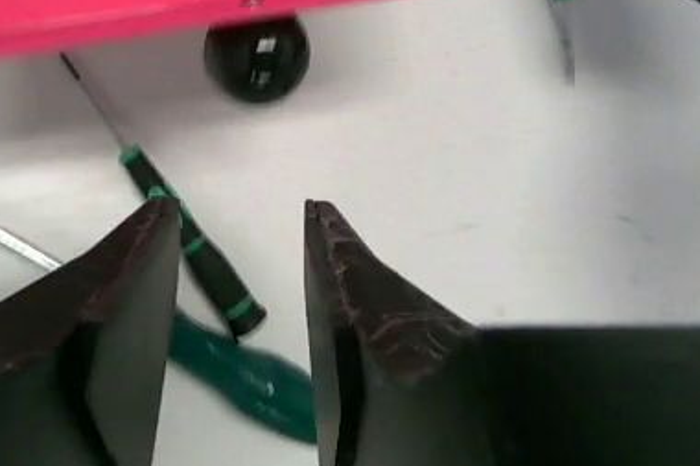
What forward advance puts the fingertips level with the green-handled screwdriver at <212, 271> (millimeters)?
73 mm
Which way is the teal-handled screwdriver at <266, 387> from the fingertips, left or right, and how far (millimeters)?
right: 5 mm
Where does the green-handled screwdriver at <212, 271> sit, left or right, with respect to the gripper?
left
